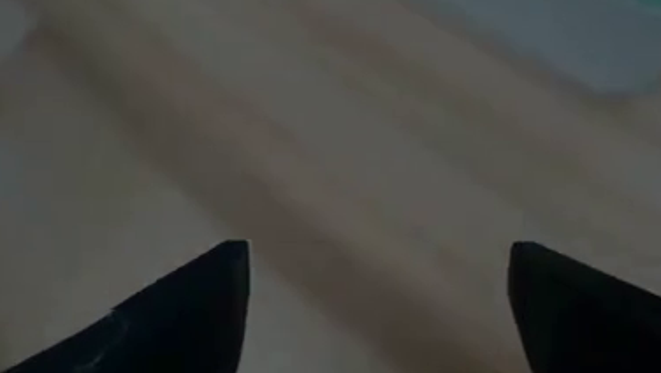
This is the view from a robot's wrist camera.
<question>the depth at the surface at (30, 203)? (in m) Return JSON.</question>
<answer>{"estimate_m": 0.287}</answer>
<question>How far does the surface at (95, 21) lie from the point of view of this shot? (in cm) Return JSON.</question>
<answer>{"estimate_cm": 31.6}</answer>
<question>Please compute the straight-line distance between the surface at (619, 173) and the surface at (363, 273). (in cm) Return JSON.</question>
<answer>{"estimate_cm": 11.8}</answer>
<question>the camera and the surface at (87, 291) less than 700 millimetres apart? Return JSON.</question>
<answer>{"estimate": true}</answer>
